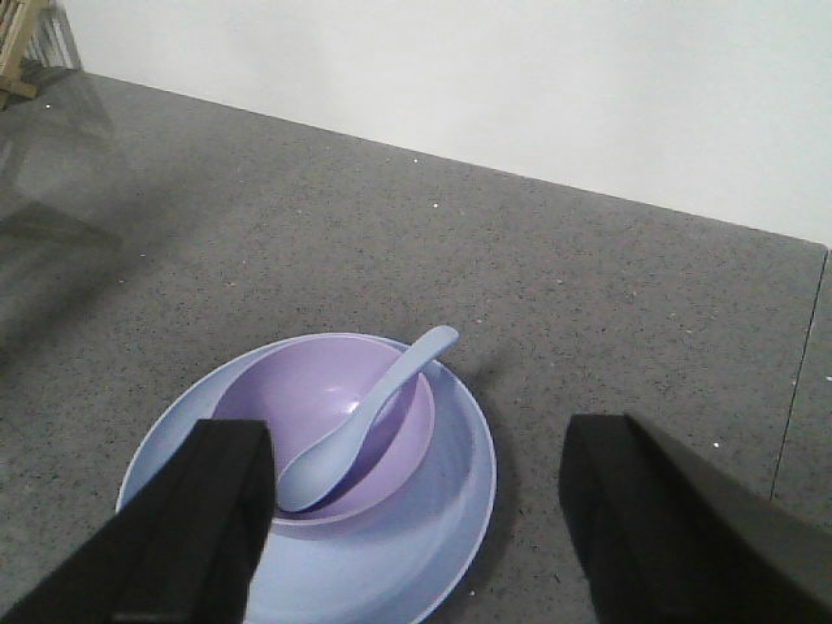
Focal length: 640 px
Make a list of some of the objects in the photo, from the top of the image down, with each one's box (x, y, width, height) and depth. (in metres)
light blue spoon: [277, 326, 182, 186], 0.405 m
purple bowl: [212, 334, 224, 204], 0.443 m
light blue plate: [117, 339, 380, 285], 0.361 m

